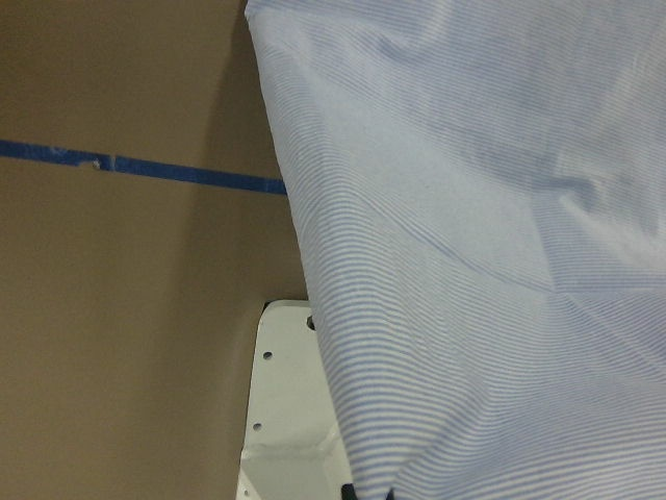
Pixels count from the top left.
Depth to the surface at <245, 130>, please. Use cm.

That's 32 cm.

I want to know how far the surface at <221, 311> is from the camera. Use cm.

35 cm, roughly.

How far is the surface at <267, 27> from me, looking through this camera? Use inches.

Maybe 11 in.

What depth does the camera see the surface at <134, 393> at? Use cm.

Roughly 35 cm from the viewpoint.

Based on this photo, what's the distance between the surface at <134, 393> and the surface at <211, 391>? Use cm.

It's about 5 cm.

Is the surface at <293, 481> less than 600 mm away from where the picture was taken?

Yes.

